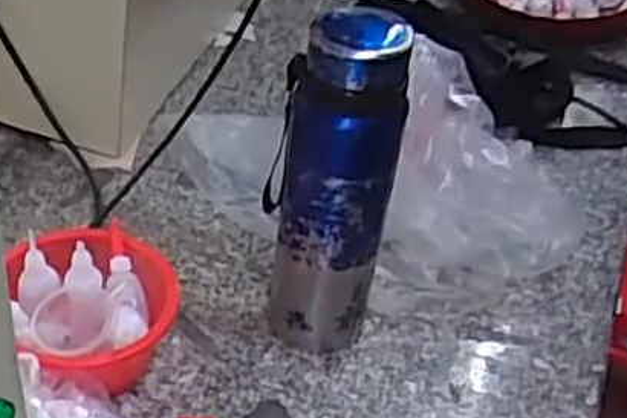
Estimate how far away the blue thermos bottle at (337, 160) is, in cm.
73.8
